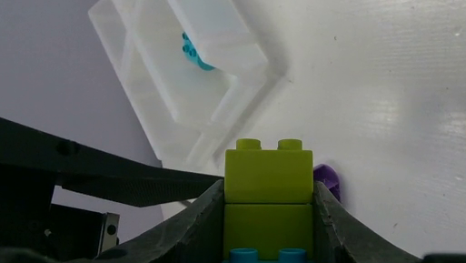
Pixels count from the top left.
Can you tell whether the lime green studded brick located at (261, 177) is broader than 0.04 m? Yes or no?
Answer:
No
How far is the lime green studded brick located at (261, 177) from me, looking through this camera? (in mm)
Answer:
Approximately 127 mm
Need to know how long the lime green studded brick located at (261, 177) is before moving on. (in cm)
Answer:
Approximately 3.1 cm
